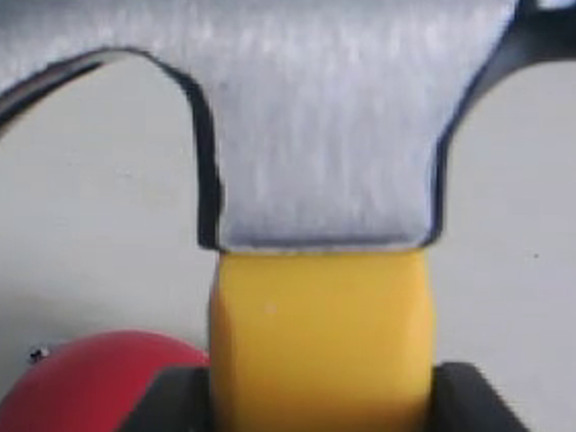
1. Depth comparison between pixel (78, 332) and the hammer at (331, 56): which is farther?
pixel (78, 332)
2. Pixel (454, 273) and pixel (339, 5): which of them is farther from the lens?
pixel (454, 273)
3. Straight-line distance, pixel (288, 166) to the hammer at (331, 56)?
11mm
